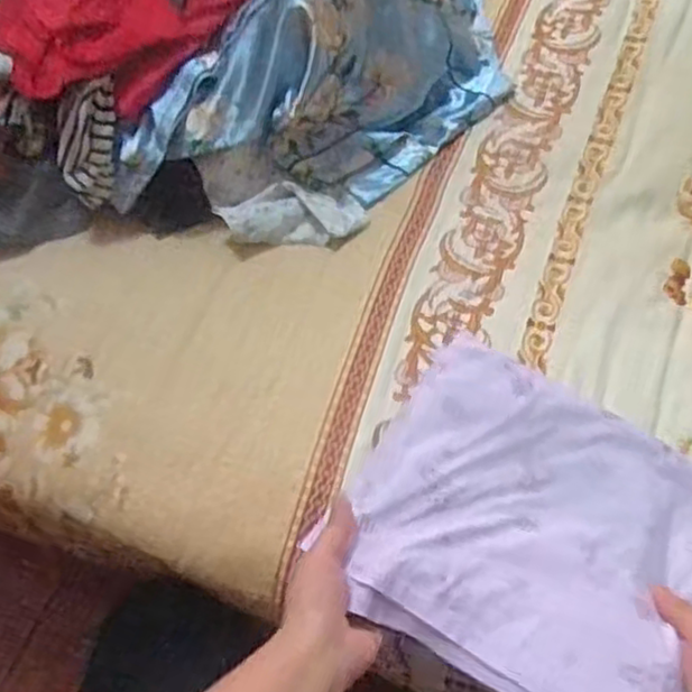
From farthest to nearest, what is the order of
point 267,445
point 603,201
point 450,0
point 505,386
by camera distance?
point 450,0
point 603,201
point 267,445
point 505,386

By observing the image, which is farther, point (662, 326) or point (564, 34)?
point (564, 34)

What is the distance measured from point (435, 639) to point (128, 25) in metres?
0.56

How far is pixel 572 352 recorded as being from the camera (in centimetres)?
63.9

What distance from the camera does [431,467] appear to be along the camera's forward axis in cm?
56.6

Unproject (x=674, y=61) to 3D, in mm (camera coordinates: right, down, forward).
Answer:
(351, -305, 783)

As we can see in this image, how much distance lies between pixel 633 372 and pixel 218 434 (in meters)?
0.35

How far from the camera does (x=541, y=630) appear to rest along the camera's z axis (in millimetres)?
500

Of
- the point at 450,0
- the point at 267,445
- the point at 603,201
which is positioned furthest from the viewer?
the point at 450,0

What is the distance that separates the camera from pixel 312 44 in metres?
0.68

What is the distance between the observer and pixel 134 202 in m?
0.75

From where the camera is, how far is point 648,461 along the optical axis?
0.55 meters

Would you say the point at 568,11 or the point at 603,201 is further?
the point at 568,11

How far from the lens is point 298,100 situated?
69.4 centimetres

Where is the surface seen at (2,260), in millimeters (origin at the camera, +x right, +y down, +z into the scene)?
(-342, -86, 785)

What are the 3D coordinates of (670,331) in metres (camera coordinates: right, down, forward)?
(0.281, -0.013, 0.641)

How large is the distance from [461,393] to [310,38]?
0.35 meters

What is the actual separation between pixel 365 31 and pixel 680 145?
1.099 feet

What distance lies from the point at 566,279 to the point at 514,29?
13.24 inches

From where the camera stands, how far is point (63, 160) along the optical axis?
721 mm

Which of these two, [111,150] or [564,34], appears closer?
[111,150]

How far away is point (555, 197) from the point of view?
0.72 meters

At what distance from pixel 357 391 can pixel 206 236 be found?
0.24 m
